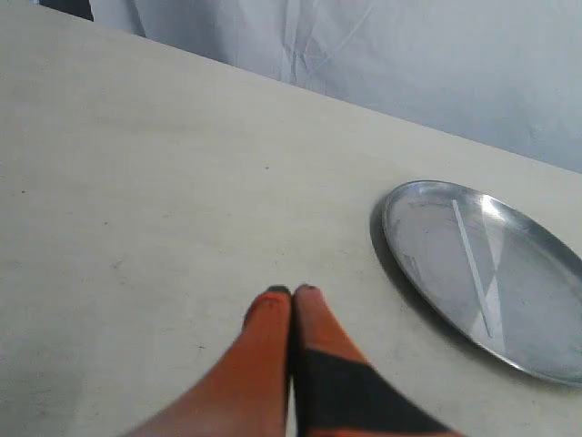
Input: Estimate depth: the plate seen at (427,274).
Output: Close to 43.0 cm.
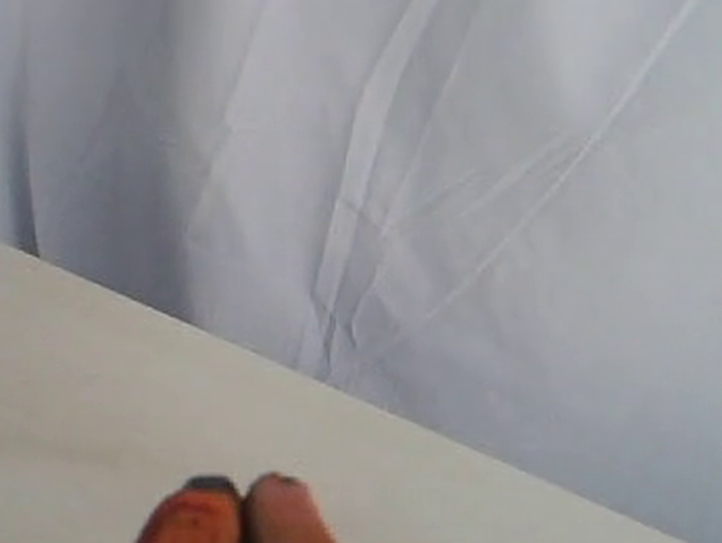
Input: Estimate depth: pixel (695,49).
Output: Close to 83.0 cm.
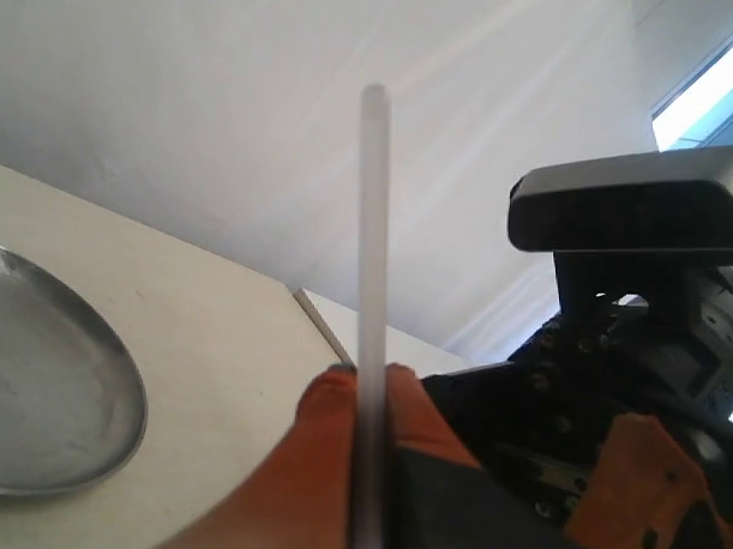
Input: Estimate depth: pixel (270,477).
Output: Close to 7.7 cm.
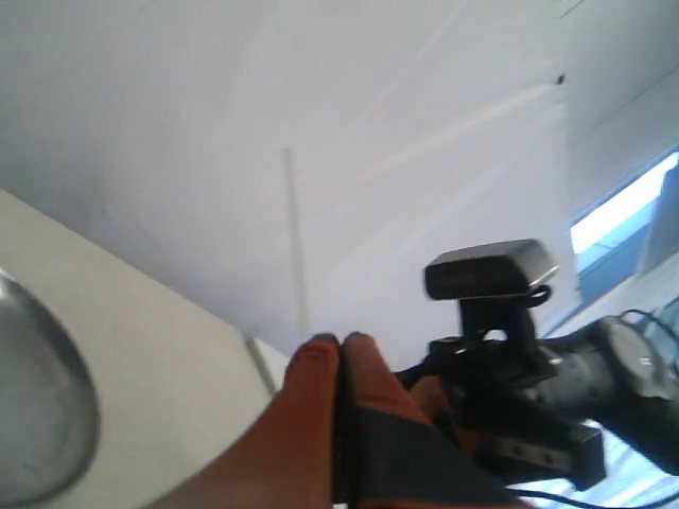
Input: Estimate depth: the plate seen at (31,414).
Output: Close to 46.5 cm.
